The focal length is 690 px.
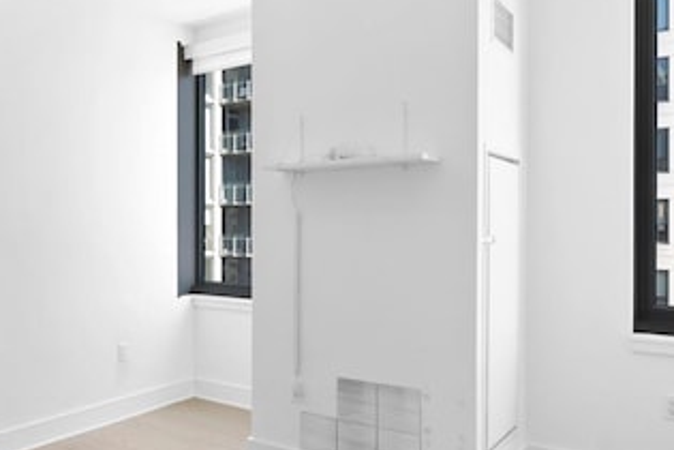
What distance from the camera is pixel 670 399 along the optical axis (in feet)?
10.3

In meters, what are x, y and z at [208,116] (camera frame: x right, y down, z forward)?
(-0.87, -0.72, 4.57)

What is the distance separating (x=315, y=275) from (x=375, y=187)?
1.52 ft

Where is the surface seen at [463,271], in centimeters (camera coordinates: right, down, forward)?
(45, 17, 273)

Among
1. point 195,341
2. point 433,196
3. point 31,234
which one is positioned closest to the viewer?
point 433,196

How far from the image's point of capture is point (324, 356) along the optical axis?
3.01m

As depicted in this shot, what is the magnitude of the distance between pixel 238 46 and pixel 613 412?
2.73 metres

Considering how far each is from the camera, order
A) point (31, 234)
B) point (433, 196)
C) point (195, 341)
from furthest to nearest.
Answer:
point (195, 341)
point (31, 234)
point (433, 196)

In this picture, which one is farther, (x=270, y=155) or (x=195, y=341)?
(x=195, y=341)

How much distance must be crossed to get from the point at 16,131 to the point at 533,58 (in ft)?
8.10

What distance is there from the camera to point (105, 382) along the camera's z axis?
375 centimetres

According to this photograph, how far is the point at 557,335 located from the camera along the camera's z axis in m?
3.34

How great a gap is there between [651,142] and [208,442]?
8.06 ft

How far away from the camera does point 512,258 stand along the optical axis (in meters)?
3.17

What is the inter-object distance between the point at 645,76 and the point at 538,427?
159 cm

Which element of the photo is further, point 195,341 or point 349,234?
point 195,341

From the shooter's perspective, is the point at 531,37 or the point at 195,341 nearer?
the point at 531,37

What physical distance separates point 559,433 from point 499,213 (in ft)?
3.54

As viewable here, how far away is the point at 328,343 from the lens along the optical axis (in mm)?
3005

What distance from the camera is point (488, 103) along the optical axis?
281 cm

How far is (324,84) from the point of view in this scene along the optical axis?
9.93 ft

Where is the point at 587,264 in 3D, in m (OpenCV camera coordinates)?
(1.06, 0.18, 3.28)

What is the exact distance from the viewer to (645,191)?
3246mm
